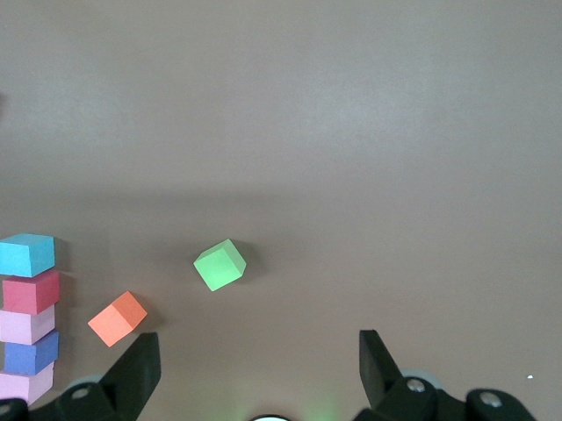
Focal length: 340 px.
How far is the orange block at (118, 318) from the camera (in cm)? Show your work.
Actual span ≈ 5.9 cm
Edge pixels: (108, 306), (129, 332)
Apparent span = √((129 − 108)² + (332 − 306)²) = 33 px
Depth = focal length × actual span ÷ apparent span = 340 × 5.9 ÷ 33 = 60.8 cm
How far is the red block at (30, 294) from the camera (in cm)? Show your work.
Actual span ≈ 6.4 cm
Edge pixels: (30, 278), (32, 314)
Apparent span = √((32 − 30)² + (314 − 278)²) = 36 px
Depth = focal length × actual span ÷ apparent span = 340 × 6.4 ÷ 36 = 60.4 cm
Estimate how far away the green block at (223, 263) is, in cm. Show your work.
Actual span ≈ 7.2 cm
Edge pixels: (202, 276), (239, 254)
Apparent span = √((239 − 202)² + (276 − 254)²) = 43 px
Depth = focal length × actual span ÷ apparent span = 340 × 7.2 ÷ 43 = 56.9 cm
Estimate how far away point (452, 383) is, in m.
0.66
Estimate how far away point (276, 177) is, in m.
0.59
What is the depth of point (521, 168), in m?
0.57
